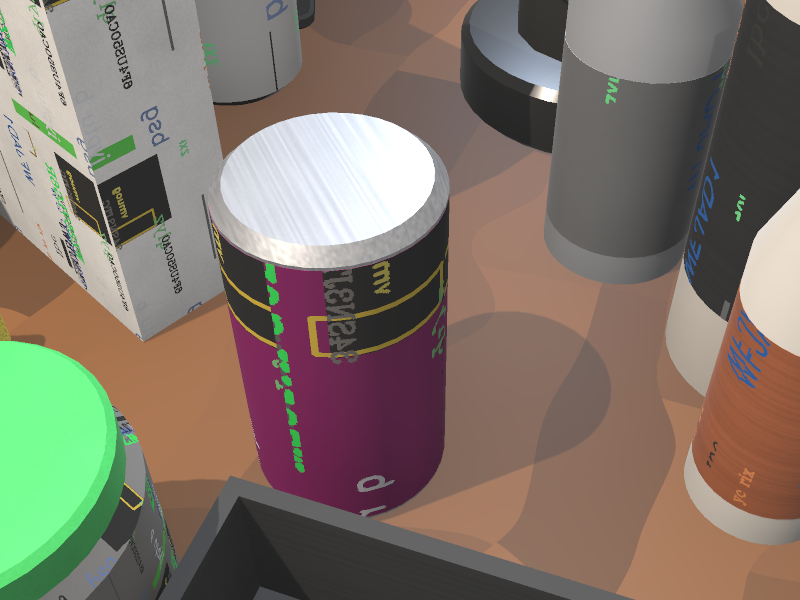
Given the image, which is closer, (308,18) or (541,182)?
(541,182)

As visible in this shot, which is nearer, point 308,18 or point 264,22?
point 264,22

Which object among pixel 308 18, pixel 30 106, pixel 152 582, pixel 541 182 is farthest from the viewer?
pixel 308 18

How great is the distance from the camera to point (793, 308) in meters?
0.26

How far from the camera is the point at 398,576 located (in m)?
0.28

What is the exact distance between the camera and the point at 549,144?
1.537 feet

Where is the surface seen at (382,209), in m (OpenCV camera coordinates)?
(-0.005, -0.023, 0.259)

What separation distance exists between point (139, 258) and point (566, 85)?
171 mm

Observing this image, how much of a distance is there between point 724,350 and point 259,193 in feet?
0.47

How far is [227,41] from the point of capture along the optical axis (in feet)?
1.57

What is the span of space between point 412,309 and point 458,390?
0.11m

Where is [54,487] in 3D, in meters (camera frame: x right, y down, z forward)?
(-0.080, 0.043, 0.232)

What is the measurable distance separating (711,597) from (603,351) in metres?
0.11

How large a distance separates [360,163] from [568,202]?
5.79 inches

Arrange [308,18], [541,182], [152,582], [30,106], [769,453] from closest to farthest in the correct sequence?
1. [152,582]
2. [769,453]
3. [30,106]
4. [541,182]
5. [308,18]

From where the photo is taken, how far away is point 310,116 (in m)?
0.29

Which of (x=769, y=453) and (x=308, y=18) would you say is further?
(x=308, y=18)

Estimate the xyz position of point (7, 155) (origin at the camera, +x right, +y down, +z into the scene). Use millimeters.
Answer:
(-155, -57, 396)

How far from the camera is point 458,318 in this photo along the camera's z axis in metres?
0.40

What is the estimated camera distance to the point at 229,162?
27.5cm

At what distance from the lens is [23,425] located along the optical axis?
245 mm

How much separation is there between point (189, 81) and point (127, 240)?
0.203ft

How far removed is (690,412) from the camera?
0.36 meters
